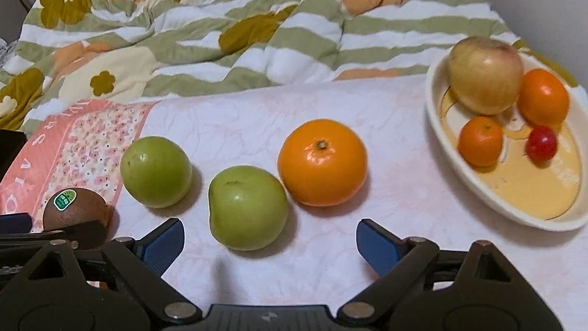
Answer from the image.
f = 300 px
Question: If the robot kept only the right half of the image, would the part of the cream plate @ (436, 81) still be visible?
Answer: Yes.

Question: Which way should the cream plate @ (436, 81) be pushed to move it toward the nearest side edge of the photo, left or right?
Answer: Right.

